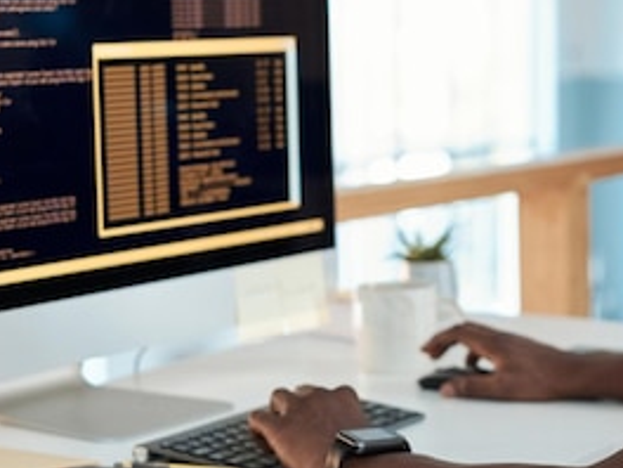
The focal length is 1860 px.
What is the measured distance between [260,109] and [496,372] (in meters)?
0.38

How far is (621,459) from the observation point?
4.47ft

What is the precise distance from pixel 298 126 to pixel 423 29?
9.51 m

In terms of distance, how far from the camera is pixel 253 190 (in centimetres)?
201

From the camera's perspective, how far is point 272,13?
2011 mm

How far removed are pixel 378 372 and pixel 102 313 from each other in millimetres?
350

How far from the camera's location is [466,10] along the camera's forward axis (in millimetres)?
11954

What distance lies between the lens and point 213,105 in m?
1.94

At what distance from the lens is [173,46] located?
1895 millimetres

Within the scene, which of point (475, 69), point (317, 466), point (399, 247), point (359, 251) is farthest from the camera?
point (475, 69)

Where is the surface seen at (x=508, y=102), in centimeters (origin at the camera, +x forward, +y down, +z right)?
(1262, -89, 134)

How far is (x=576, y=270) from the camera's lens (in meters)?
3.26

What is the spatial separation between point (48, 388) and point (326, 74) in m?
0.46

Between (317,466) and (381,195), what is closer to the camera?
(317,466)

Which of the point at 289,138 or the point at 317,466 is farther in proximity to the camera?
the point at 289,138

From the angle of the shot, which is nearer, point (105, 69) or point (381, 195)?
point (105, 69)

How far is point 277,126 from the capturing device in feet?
6.65

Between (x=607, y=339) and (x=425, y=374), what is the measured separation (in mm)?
307

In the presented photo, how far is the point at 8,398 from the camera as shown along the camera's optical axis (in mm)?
1931

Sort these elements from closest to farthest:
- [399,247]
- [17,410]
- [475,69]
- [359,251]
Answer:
[17,410], [399,247], [359,251], [475,69]

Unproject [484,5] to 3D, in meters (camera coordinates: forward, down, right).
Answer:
(12.15, -1.50, 1.14)

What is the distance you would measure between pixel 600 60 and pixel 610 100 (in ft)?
0.98

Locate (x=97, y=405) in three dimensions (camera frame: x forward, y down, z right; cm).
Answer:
(192, 17, -22)
